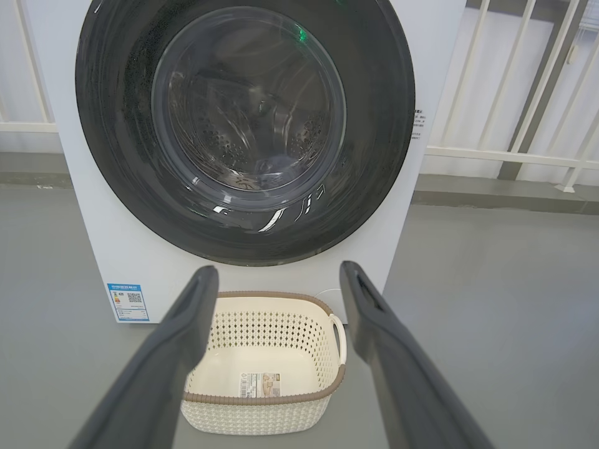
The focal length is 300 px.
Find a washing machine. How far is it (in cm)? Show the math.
Position in the image: (245, 108)
Edge pixels: (67, 161), (420, 161)
Apparent size = 420 − 67 = 353 px
True size ≈ 55.7 cm
Depth = focal length × true size ÷ apparent size = 300 × 55.7 ÷ 353 = 47.3 cm
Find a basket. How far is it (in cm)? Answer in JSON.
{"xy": [272, 337], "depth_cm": 61.2}
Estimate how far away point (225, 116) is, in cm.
47.8
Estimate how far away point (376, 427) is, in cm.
48.8
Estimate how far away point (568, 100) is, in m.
1.272
